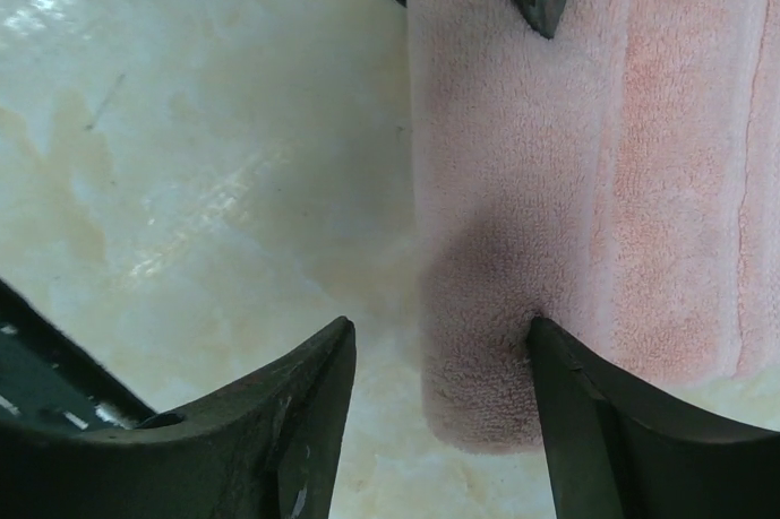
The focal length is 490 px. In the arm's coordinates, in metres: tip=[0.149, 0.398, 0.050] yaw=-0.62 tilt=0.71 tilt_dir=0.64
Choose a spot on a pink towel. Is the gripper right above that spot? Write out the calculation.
Pink towel: pixel (673, 199)
Where the gripper would land: (446, 326)
Error right in the picture ~ 0.086 m
Error up in the picture ~ 0.037 m
Picture right, in the arm's axes = (cos(yaw), sin(yaw)) = (cos(-0.62), sin(-0.62)) = (0.814, -0.581)
Picture up, in the arm's axes = (-sin(yaw), cos(yaw)) = (0.581, 0.814)
Move = error right * picture right + error up * picture up = 0.086 * (0.814, -0.581) + 0.037 * (0.581, 0.814) = (0.092, -0.020) m
Goal = tip + move = (0.149, 0.398) + (0.092, -0.020) = (0.241, 0.378) m
Distance to move = sqrt(0.092**2 + (-0.020)**2) = 0.094 m
Lined up (within 0.02 m)? 0.094 >= 0.02, so no
